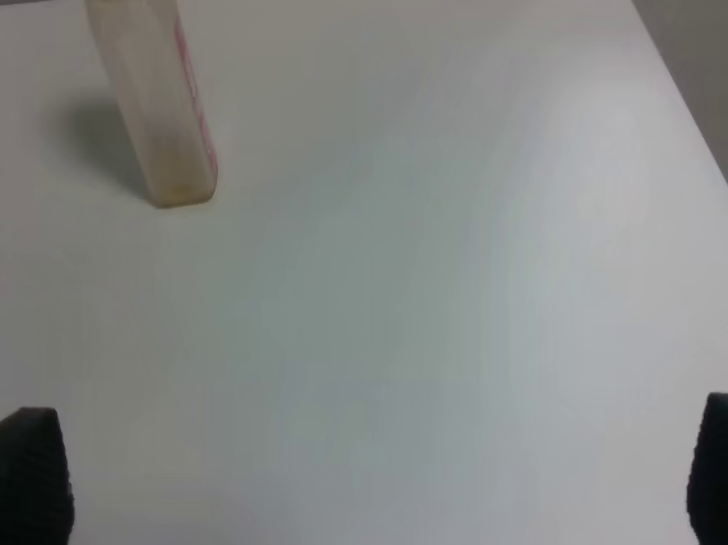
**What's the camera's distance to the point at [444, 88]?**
533 mm

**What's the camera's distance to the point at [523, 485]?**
349 mm

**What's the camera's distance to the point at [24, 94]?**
537 mm

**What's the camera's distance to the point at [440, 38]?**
570 mm

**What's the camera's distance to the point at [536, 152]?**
490 mm

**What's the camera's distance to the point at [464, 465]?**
356 mm

